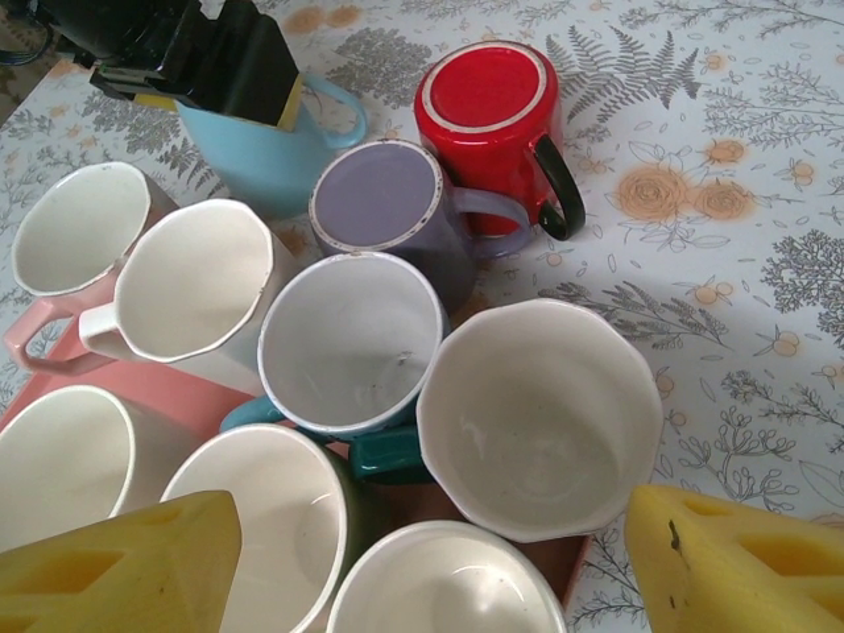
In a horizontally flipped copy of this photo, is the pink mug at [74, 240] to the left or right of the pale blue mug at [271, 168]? right
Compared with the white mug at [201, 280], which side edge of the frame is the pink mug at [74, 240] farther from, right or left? right
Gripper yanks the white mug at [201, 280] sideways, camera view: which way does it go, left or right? right
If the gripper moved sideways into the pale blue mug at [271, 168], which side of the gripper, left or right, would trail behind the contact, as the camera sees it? right
